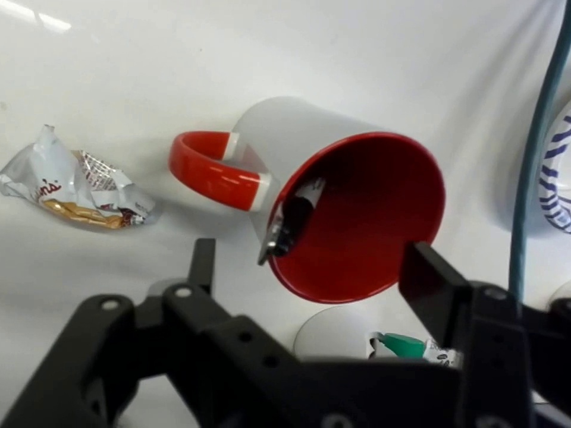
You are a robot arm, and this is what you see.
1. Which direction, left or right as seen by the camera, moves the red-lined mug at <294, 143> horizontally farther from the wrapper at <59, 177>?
Right
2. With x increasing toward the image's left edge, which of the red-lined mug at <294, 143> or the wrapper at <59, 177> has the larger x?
The wrapper
